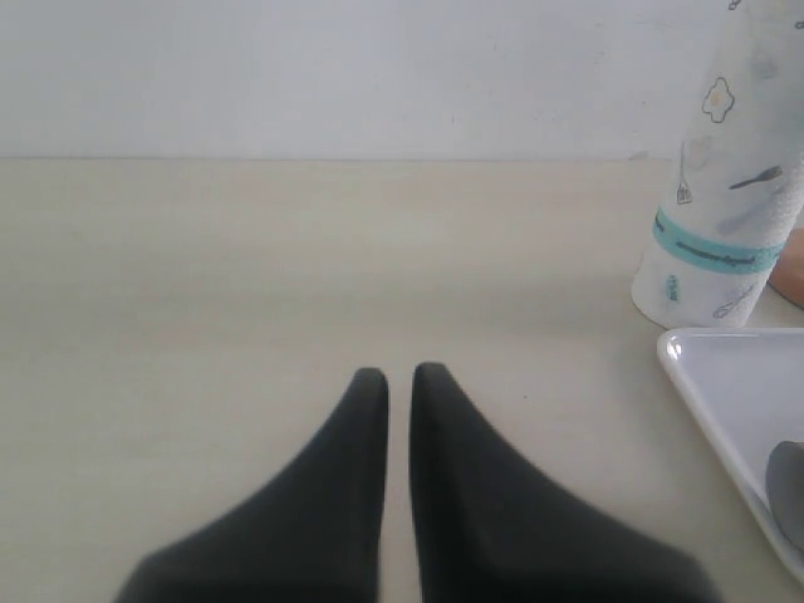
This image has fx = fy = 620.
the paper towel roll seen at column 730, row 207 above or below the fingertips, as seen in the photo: Above.
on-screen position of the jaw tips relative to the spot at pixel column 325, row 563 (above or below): Above.
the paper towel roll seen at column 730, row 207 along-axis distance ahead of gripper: 27 centimeters.
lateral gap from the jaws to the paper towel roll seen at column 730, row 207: Right: 20 centimeters.
